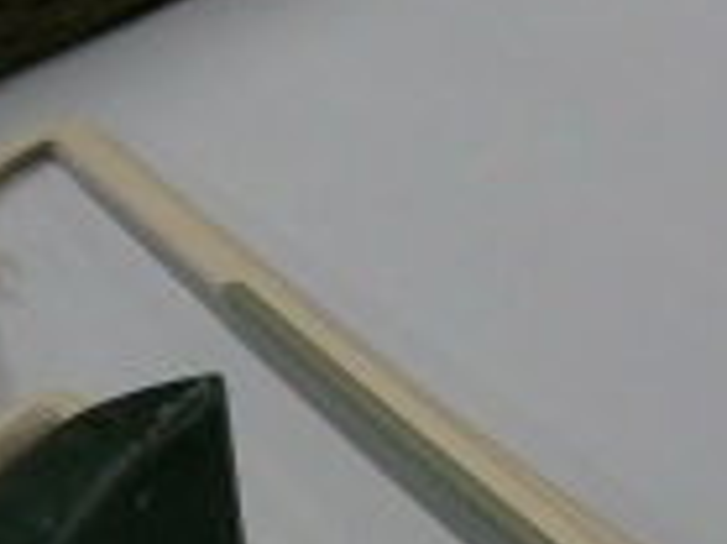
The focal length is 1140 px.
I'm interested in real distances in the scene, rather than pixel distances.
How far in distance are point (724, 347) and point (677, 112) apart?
0.110 metres

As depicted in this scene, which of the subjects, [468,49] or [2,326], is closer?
[2,326]

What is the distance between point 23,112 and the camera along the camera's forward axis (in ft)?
1.467

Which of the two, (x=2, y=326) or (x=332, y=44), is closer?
(x=2, y=326)

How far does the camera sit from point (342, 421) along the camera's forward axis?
290 mm

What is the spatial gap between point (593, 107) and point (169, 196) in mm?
137

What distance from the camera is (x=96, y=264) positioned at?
366mm

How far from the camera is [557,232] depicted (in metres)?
0.328

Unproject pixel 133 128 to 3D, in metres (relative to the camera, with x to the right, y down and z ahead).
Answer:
(-0.075, -0.048, 0.423)

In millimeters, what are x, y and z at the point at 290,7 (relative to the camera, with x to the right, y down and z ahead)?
(-25, -102, 467)

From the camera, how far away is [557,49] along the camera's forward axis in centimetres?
40.5

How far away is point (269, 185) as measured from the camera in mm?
378

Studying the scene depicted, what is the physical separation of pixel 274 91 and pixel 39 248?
0.317ft

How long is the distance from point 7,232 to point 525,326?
0.576 ft

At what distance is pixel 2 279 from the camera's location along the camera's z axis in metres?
0.371

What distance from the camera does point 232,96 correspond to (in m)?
0.425

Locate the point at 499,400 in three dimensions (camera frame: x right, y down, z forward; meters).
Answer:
(0.034, 0.032, 0.283)

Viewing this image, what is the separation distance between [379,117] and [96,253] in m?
0.099

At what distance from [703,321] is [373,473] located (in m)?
0.092

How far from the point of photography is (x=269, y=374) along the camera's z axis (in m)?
0.310
